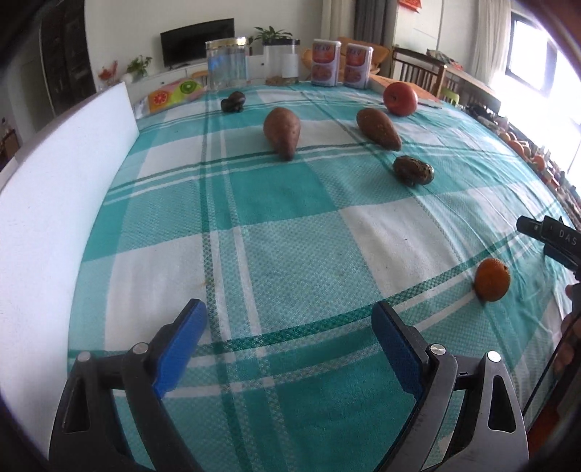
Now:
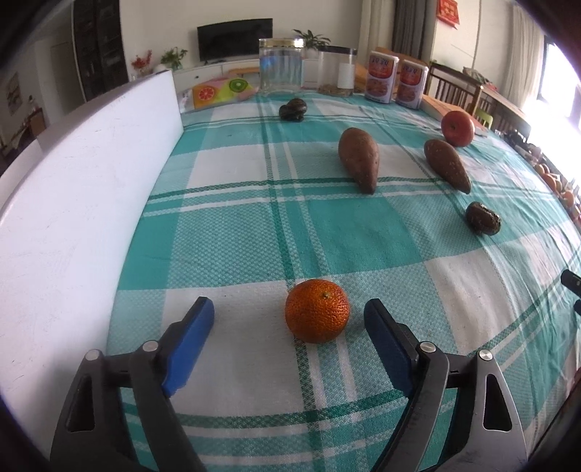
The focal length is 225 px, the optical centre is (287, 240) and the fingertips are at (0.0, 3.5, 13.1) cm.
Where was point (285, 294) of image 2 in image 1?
[200, 244]
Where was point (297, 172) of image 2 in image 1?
[227, 152]
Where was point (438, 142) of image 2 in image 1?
[368, 110]
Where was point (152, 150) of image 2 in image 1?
[110, 152]
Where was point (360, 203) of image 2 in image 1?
[278, 169]
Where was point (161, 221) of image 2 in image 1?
[115, 206]
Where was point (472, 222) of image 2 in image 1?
[399, 174]
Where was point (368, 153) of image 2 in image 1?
[285, 125]
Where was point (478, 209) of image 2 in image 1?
[403, 160]
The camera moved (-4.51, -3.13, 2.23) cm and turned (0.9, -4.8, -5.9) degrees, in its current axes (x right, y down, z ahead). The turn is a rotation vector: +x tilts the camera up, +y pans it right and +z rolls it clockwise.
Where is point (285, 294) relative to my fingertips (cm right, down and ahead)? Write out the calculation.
Match in image 1: (200, 244)
Lens distortion: small
Corrected for the turn = (200, 244) rotated by (-0.9, 4.8, 5.9) degrees = (221, 240)
Disparity in x = 221 - 285 = -64 px
Pixels from centre = 221 - 287 = -66 px
Depth = (focal length * move right - pixels from centre * move ahead) / disparity = (225 * (-4.51) - (-66) * 2.23) / (-64) = (-1014.75 - (-147.18)) / (-64) = -867.57 / (-64) = 13.6 cm
Right of the camera = (x - centre x) * depth / focal length = (285 - 287) * 13.6 / 225 = -0.1 cm
Down from the camera = (y - centre y) * depth / focal length = (294 - 240) * 13.6 / 225 = 3.3 cm
From the fingertips = (right, down, depth) - fingertips = (-0.1, 3.3, 13.6) - (0.0, 3.5, 13.1) = (-0.1, -0.2, 0.5) cm
Between the fingers? yes
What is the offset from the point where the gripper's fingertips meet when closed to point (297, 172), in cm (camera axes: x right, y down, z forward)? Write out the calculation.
Match in image 1: (227, 152)
Lens distortion: too large to triangulate
Depth by eye ≈ 20.4 cm
Right of the camera ≈ 0.9 cm
Down from the camera ≈ -6.4 cm
From the fingertips = (right, down, depth) - fingertips = (0.9, -6.4, 20.4) - (0.0, 3.5, 13.1) = (0.9, -9.9, 7.3) cm
Between the fingers? no
